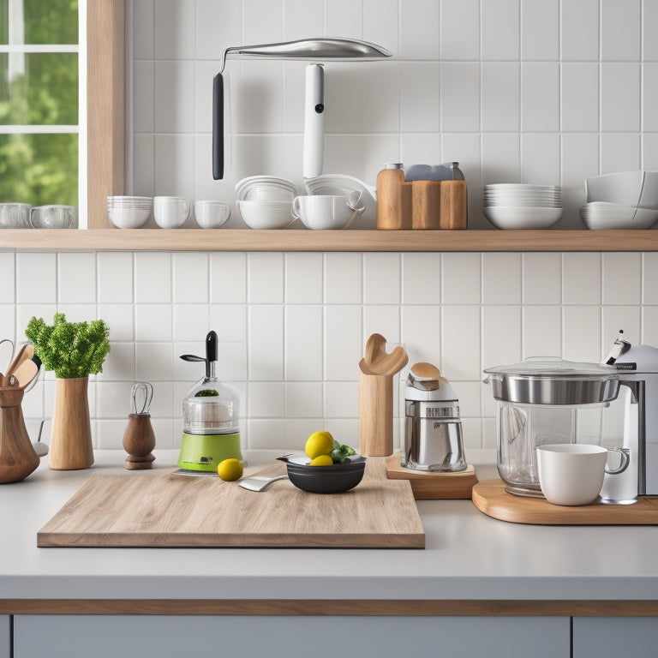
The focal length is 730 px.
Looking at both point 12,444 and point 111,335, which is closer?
point 12,444

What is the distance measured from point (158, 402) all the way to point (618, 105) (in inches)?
54.0

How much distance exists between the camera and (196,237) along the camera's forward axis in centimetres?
165

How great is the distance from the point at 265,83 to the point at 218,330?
0.63 m

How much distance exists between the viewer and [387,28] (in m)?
1.82

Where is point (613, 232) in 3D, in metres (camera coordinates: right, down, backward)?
(0.63, -0.21, -1.61)

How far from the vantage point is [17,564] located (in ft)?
3.66

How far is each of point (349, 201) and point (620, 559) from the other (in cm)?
92

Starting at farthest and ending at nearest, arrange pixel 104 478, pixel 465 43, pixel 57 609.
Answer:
1. pixel 465 43
2. pixel 104 478
3. pixel 57 609

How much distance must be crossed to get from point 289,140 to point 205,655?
48.0 inches

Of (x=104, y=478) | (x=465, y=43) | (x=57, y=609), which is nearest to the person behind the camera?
(x=57, y=609)

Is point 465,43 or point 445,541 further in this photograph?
point 465,43

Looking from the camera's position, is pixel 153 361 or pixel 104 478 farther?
pixel 153 361

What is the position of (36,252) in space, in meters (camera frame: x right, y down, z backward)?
(-0.74, -0.19, -1.86)

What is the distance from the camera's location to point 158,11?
1832mm

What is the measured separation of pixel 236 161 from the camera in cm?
184

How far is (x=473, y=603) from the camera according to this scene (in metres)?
1.09

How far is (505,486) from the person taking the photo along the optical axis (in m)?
1.46

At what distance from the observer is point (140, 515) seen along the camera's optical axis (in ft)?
4.25

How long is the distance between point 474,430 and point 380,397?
282mm

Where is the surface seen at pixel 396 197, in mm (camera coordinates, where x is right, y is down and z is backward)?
(151, -296, -1649)

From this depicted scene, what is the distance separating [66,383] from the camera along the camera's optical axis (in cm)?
168

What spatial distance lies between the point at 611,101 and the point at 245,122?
3.00ft
